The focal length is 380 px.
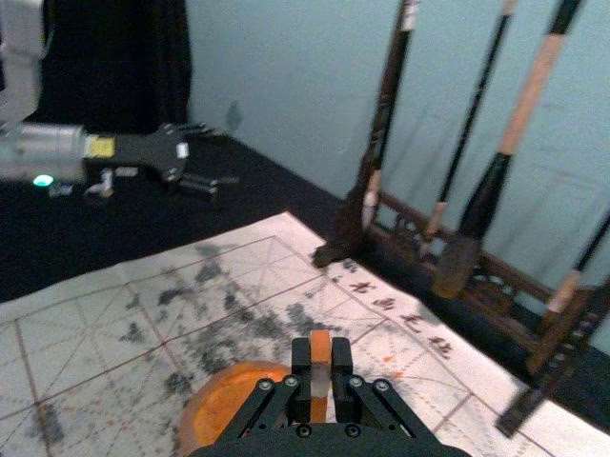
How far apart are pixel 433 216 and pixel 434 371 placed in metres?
0.142

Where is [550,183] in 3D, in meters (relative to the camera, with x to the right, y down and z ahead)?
(0.261, -0.048, 0.391)

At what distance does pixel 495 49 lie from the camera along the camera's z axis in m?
0.282

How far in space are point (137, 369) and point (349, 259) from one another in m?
0.274

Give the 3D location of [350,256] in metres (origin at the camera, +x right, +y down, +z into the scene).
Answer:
(0.062, 0.036, 0.490)

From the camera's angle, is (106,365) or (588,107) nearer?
(106,365)

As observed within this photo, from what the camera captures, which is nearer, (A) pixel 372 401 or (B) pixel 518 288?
(A) pixel 372 401

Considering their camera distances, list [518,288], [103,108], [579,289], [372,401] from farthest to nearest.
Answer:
[103,108] → [518,288] → [579,289] → [372,401]

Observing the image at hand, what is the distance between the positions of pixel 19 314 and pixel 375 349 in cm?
33.7

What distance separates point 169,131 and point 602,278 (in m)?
0.474

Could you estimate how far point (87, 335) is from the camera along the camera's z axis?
13.30 inches

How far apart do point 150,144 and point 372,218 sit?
0.854ft

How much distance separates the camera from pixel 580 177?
37.0cm

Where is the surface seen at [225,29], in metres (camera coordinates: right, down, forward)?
(-0.162, -0.420, 0.782)

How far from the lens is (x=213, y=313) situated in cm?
37.9

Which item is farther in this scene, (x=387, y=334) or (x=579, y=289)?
(x=387, y=334)

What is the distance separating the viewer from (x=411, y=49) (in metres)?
0.481

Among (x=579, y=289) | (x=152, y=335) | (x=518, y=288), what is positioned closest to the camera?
(x=579, y=289)

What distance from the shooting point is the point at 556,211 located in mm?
394

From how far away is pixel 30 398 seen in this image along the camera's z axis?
0.284 meters

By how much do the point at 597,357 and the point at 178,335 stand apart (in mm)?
418

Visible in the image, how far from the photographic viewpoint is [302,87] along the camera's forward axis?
0.649m

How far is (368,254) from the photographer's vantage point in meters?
0.498
